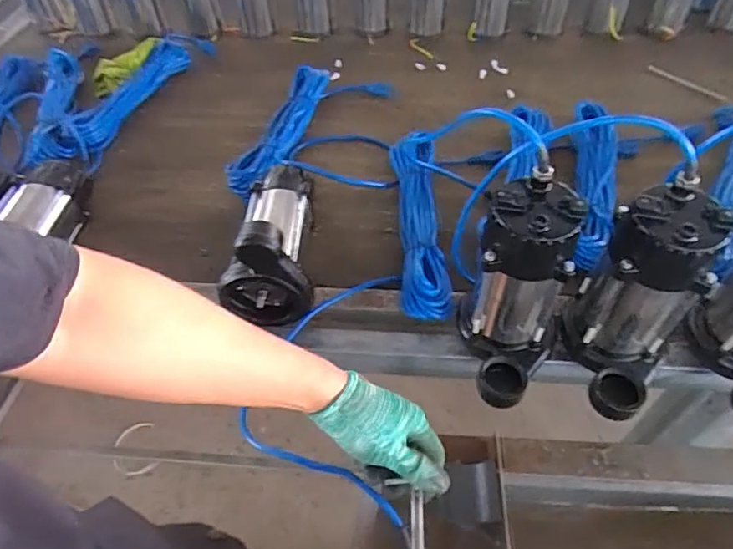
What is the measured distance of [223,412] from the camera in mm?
1491

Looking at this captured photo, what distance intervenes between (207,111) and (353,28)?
405mm

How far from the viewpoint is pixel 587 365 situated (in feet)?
2.11

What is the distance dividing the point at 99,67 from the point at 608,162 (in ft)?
3.51

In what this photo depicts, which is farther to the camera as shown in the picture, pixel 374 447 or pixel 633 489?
pixel 633 489

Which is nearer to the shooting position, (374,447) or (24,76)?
(374,447)

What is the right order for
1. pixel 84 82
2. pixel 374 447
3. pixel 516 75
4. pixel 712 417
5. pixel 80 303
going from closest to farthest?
pixel 80 303, pixel 374 447, pixel 712 417, pixel 516 75, pixel 84 82

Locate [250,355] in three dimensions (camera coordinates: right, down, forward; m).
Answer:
(-0.097, 0.067, 0.429)

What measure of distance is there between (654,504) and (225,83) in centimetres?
105.1

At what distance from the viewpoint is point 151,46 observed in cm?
116.7

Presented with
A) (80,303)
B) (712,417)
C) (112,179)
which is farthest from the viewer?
(112,179)

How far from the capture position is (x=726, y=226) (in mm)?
477

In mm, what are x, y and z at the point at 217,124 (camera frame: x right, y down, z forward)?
(-304, -306, 1040)

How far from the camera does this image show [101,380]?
1.247 feet

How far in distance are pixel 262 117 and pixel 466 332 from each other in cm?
63.0

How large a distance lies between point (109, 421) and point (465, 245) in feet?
4.06

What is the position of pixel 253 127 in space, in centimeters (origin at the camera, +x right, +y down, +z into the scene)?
(-22.3, -29.0, 100.3)

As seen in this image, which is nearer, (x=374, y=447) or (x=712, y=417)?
(x=374, y=447)

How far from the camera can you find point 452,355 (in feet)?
2.21

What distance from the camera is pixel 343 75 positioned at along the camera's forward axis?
1139 mm

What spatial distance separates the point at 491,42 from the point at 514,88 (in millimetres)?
215

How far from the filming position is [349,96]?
1.05 metres

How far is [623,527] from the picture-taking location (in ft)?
2.14
